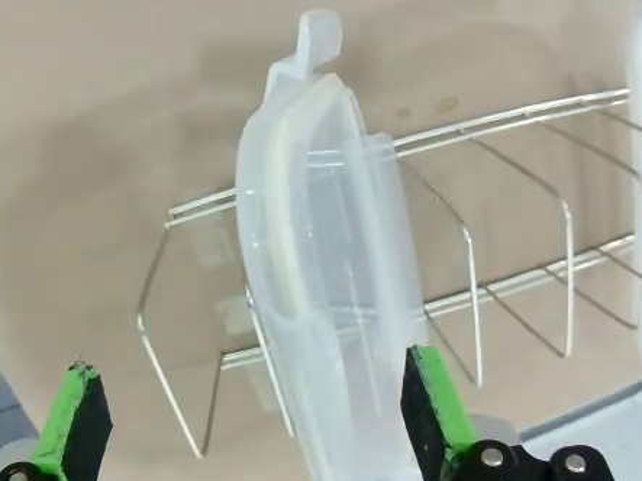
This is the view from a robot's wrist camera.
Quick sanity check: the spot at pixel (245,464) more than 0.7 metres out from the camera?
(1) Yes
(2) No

2

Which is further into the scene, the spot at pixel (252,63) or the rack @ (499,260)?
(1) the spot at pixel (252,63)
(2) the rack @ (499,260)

2

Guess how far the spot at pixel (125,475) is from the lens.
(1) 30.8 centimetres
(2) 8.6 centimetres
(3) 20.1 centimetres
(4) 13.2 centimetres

1

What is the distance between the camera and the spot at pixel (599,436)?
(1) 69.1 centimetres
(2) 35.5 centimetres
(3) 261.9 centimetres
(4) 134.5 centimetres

4

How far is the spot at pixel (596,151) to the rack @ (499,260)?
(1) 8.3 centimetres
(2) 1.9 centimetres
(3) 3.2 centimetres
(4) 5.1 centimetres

1

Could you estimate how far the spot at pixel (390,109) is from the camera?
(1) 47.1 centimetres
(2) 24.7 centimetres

2

